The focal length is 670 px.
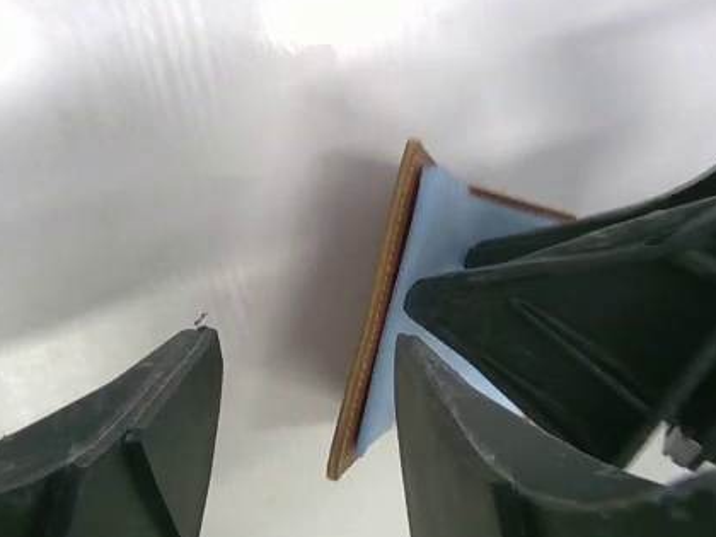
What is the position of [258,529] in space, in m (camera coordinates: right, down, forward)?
(-0.040, 0.103, 0.261)

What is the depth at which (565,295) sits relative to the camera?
199 millimetres

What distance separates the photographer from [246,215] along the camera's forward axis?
236 mm

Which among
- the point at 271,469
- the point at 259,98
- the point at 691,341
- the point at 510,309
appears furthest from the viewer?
the point at 271,469

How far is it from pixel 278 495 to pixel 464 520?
0.209 metres

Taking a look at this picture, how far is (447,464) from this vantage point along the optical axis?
0.082 meters

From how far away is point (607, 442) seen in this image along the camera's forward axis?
19.5 centimetres

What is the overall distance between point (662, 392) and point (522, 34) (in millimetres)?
171

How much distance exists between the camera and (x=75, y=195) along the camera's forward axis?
20.4cm

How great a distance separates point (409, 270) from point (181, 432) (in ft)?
0.414

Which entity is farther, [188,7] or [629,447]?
[188,7]

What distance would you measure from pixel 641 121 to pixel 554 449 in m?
0.302

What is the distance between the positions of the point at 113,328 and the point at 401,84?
0.464 ft

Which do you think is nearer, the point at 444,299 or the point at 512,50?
the point at 444,299

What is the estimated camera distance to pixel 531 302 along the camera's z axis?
20.5 centimetres

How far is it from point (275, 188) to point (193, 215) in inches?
1.26

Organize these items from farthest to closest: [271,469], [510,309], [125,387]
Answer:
[271,469]
[510,309]
[125,387]

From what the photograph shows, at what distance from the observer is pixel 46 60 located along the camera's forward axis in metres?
0.194

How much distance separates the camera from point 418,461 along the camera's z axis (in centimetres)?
10.2

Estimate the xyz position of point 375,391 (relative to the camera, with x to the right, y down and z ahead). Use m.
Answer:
(0.006, 0.041, 0.226)

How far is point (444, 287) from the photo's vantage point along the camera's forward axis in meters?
0.219

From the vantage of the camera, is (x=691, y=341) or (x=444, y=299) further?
(x=444, y=299)

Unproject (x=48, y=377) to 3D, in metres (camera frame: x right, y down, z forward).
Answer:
(-0.100, 0.035, 0.209)
